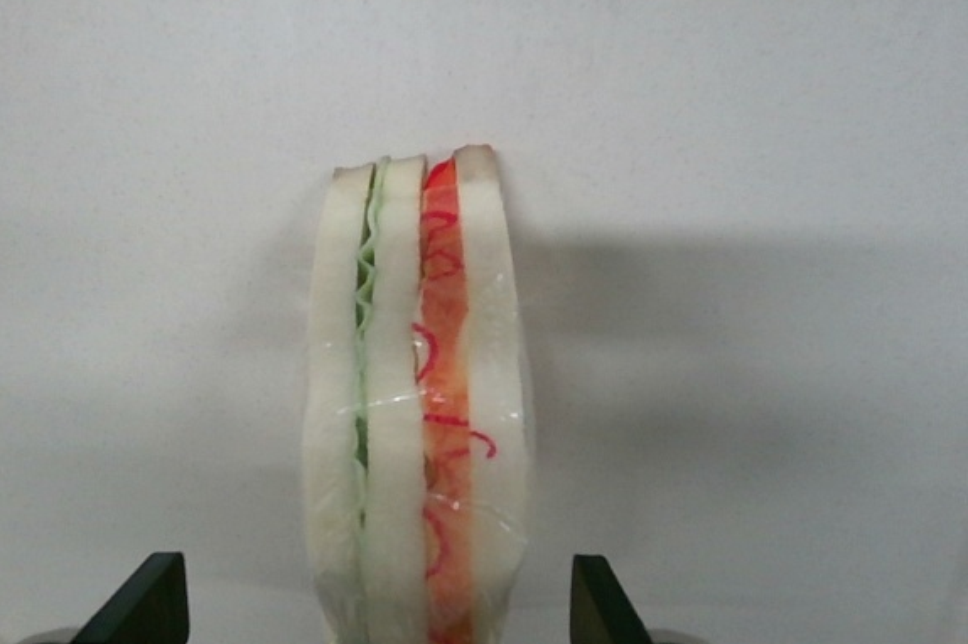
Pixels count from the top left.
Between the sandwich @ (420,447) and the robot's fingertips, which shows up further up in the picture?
The sandwich @ (420,447) is further up in the picture.

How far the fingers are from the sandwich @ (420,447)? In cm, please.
4.3 centimeters in a straight line.

